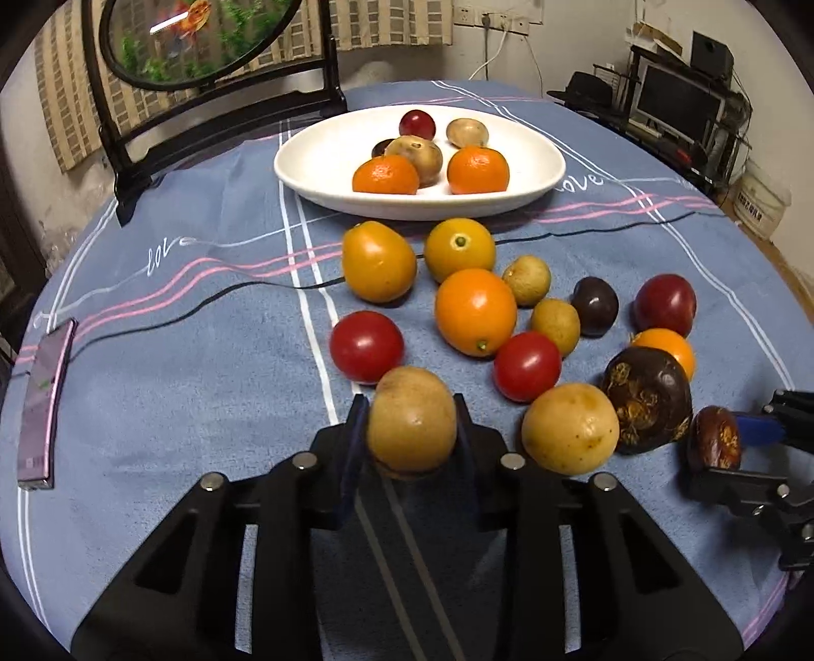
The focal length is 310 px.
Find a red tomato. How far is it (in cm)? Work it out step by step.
Pixel: (366, 342)
Endpoints: (338, 368), (393, 322)
Apparent span = sqrt((393 - 338)^2 + (368 - 322)^2) = 72 px
True span: about 2.9 cm
Depth = focal length * true span / apparent span = 310 * 2.9 / 72 = 12.5 cm
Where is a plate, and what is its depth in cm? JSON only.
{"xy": [318, 163], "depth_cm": 25.9}
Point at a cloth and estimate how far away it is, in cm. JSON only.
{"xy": [233, 389], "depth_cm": 13.3}
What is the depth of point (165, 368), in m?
0.138
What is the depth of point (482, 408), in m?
0.127
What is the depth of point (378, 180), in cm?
18.1
